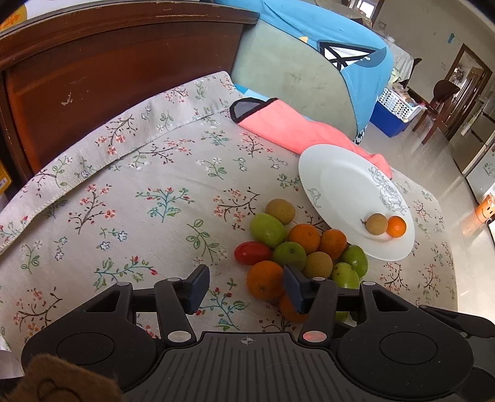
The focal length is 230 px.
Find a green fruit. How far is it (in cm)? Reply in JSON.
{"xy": [267, 229], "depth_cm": 20.2}
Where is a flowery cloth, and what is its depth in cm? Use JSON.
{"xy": [160, 193], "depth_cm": 22.1}
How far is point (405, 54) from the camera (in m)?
1.495
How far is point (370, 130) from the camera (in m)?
1.454
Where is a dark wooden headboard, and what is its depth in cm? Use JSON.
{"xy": [74, 67], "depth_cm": 14.6}
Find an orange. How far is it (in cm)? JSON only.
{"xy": [263, 281], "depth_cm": 16.8}
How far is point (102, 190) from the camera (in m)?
0.205
